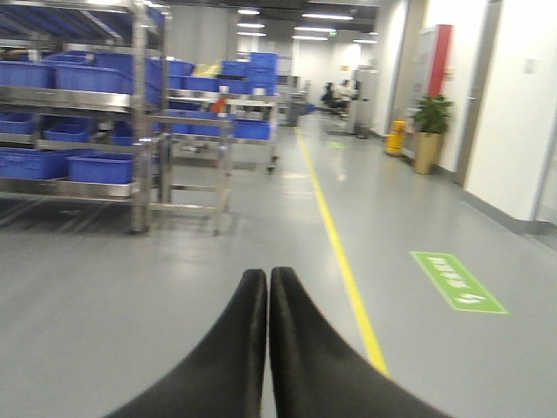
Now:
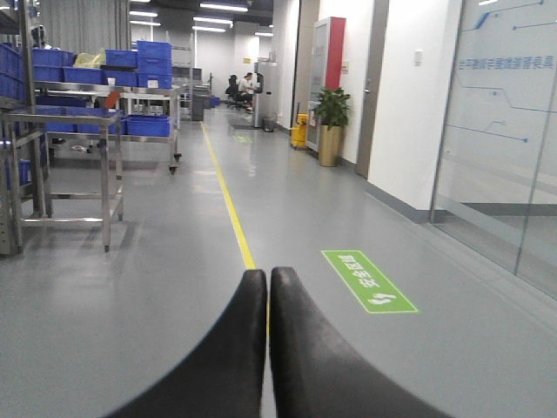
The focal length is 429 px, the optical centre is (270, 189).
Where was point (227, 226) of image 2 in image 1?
[320, 223]
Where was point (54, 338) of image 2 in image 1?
[178, 298]
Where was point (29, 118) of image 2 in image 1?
[164, 120]
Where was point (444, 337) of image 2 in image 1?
[532, 340]
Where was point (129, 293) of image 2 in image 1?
[235, 271]
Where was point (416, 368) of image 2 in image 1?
[499, 362]
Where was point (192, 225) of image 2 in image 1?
[288, 219]
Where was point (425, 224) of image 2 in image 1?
[524, 235]
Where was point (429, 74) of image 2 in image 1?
[536, 81]
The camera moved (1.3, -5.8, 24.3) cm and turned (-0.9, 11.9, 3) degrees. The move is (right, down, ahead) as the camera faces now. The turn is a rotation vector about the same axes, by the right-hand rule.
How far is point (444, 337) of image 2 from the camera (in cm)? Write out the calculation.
Same point in image 1: (532, 340)
Lens distortion: small
Without the rotation = (532, 340) rotated by (0.9, -11.9, -3) degrees = (427, 308)
Shift in y = 308 - 337 = -29 px
Pixels from centre = 308 - 189 = 119 px
Depth = (focal length * move down - pixels from centre * move ahead) / shift = (429 * (-5.8) - 119 * 24.3) / (-29) = (-2488.2 - 2891.7) / (-29) = -5379.9 / (-29) = 185.5 cm
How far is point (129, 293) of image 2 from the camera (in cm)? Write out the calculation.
Same point in image 1: (235, 271)
Lens distortion: small
Without the rotation = (235, 271) rotated by (0.9, -11.9, -3) degrees = (147, 271)
Shift in y = 271 - 293 = -22 px
Pixels from centre = 271 - 189 = 82 px
Depth = (focal length * move down - pixels from centre * move ahead) / shift = (429 * (-5.8) - 82 * 24.3) / (-22) = (-2488.2 - 1992.6) / (-22) = -4480.8 / (-22) = 203.7 cm
